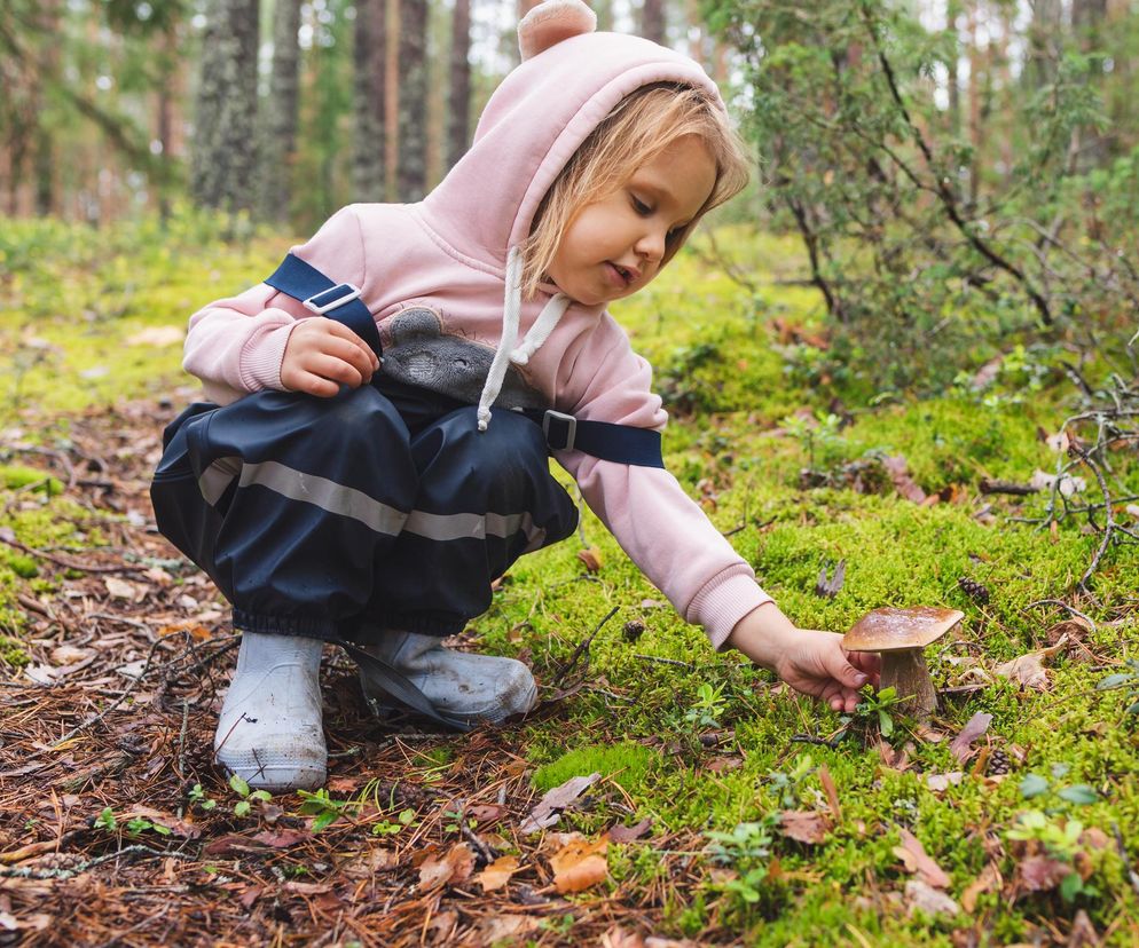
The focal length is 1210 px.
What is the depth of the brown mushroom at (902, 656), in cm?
83.0
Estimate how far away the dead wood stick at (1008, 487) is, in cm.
123.4
